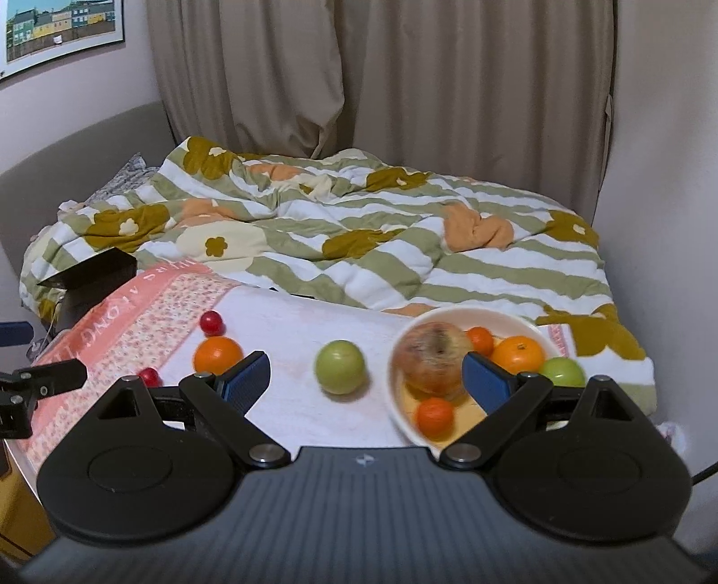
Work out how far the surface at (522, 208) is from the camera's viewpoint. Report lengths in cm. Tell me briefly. Depth: 102.9 cm.
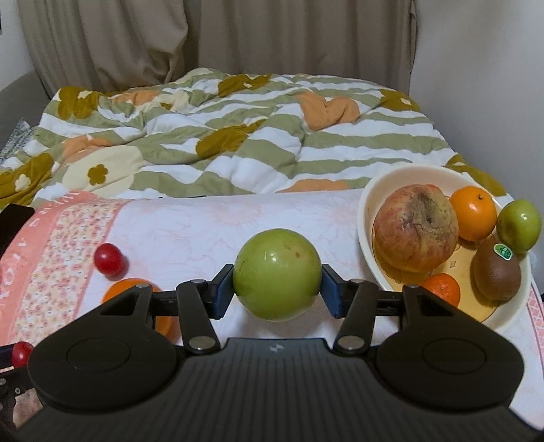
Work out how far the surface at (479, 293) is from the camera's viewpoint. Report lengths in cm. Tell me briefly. Depth: 16.8 cm.
